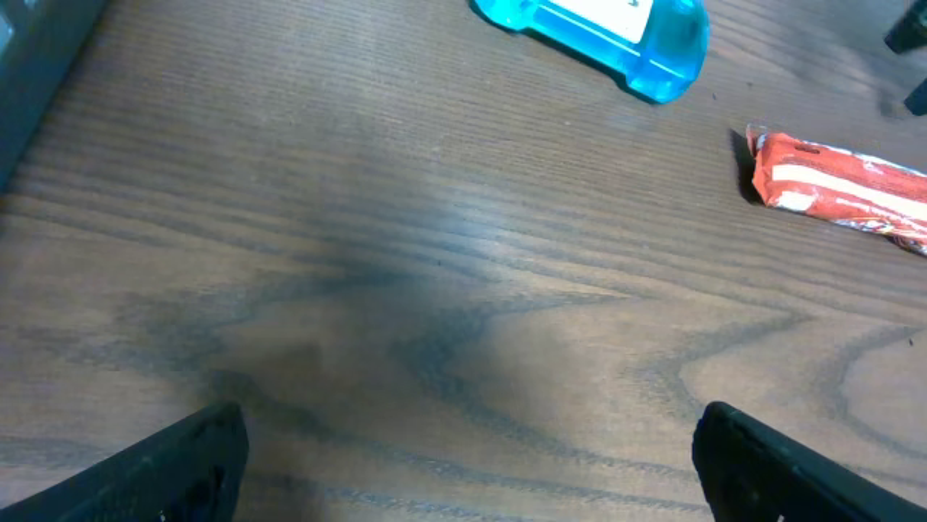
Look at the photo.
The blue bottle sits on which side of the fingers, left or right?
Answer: right
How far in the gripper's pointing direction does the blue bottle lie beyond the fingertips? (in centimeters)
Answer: 20.6 cm
